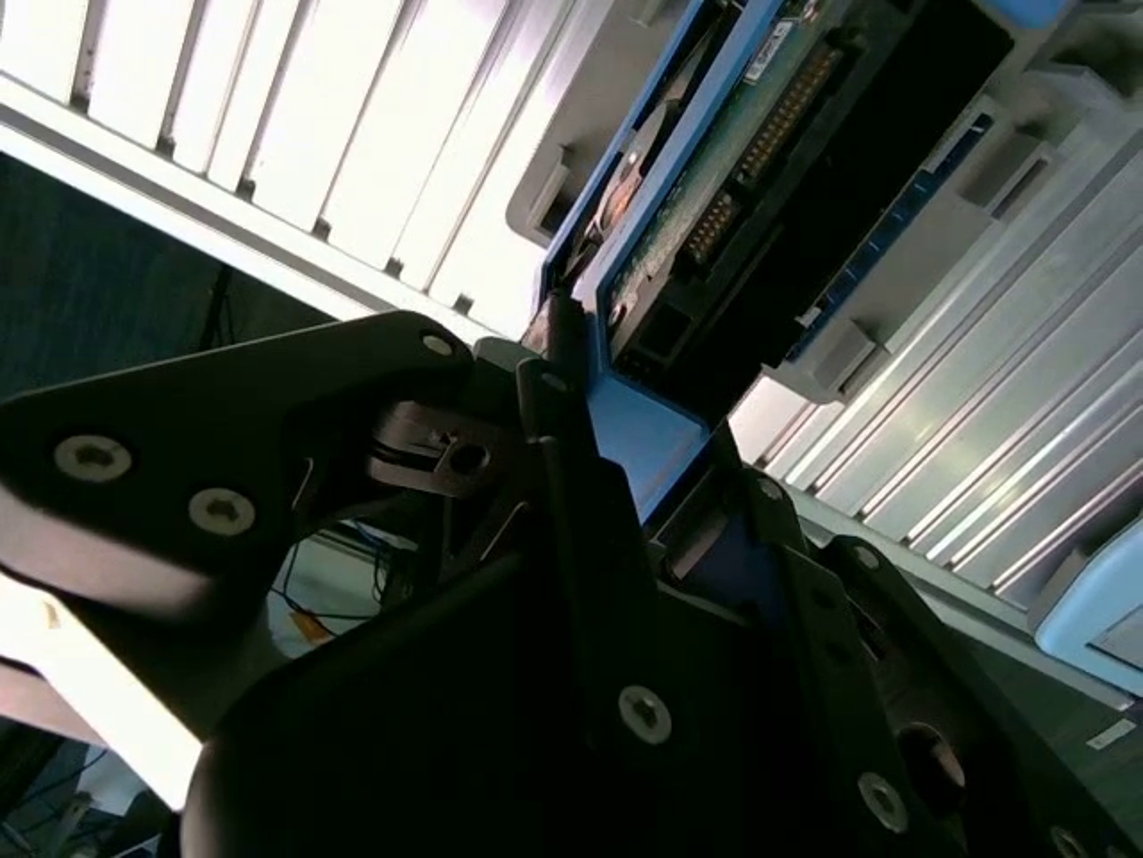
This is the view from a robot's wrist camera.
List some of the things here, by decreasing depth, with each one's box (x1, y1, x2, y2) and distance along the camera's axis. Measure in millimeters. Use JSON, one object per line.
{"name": "light blue plastic part", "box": [1036, 518, 1143, 697], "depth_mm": 417}
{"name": "light blue plastic part", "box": [541, 0, 782, 520], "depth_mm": 137}

